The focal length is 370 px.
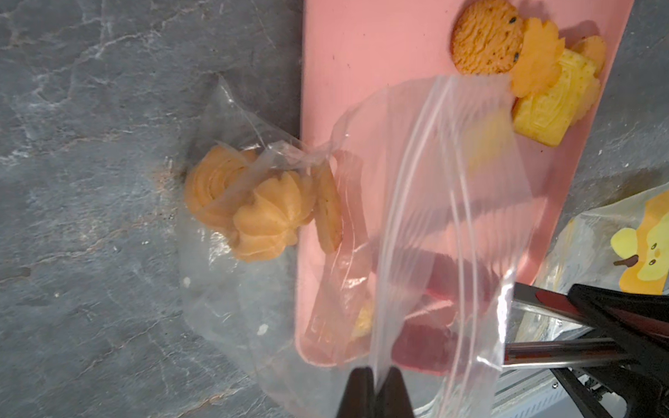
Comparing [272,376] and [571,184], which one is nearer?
[272,376]

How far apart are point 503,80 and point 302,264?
15.5cm

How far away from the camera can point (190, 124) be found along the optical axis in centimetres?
17.3

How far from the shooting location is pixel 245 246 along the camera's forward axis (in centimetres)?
16.7

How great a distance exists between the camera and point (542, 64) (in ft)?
0.672

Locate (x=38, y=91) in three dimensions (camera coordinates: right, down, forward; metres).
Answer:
(-0.109, -0.042, 0.149)

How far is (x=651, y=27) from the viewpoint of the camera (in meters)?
0.255

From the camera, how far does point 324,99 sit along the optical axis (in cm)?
18.6

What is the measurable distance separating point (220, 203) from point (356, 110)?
80 mm

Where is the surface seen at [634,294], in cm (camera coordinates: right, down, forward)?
(19.7, 5.3, 23.1)

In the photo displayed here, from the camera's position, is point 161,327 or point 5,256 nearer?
point 5,256

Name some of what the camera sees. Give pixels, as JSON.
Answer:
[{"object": "clear resealable bag", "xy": [435, 177]}]

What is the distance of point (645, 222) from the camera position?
0.325m

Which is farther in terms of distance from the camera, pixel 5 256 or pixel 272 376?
pixel 272 376

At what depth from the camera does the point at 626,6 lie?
218 mm

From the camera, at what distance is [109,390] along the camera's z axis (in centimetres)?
22.5

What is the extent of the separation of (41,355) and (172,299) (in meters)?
0.060

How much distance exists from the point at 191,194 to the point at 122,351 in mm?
100
